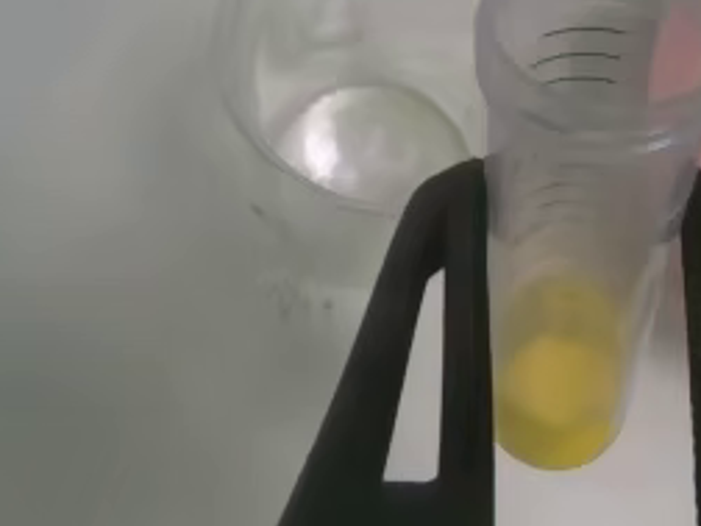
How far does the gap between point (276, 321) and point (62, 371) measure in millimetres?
65

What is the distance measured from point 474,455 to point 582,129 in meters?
0.038

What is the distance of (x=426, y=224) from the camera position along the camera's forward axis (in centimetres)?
11.6

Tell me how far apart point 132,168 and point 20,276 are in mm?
47

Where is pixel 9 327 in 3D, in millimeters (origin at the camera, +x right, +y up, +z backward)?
(-102, -19, -297)

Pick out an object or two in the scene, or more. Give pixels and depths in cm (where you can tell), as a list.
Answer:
- clear beaker [332,93]
- yellow tube [579,260]: 11.6 cm

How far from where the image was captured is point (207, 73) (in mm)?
316

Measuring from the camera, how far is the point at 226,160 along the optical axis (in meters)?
0.310

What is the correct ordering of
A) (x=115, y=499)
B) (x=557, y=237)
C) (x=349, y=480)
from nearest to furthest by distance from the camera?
(x=349, y=480)
(x=557, y=237)
(x=115, y=499)

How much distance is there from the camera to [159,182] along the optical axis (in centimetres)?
30.8

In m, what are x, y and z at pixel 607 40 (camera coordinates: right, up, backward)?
(0.034, 0.029, -0.115)

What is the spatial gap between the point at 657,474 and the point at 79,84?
0.231 m

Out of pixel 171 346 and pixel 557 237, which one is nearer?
pixel 557 237

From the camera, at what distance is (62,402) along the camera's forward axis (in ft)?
0.959

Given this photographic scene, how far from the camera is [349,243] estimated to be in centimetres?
30.3

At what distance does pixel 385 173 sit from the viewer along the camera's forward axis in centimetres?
30.7

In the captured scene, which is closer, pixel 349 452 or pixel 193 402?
pixel 349 452

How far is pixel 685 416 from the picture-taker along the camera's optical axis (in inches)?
11.58
